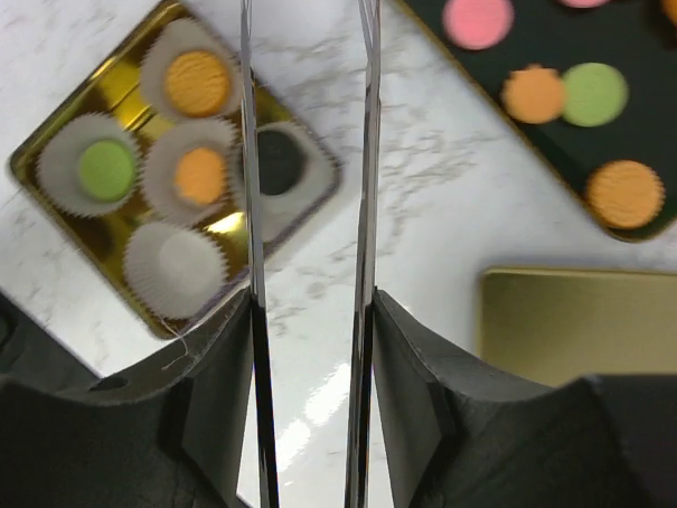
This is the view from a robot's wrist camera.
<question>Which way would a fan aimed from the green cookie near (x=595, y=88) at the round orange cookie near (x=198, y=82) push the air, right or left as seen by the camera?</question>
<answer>left</answer>
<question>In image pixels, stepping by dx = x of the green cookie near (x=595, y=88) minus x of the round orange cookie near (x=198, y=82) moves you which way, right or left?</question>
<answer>right</answer>
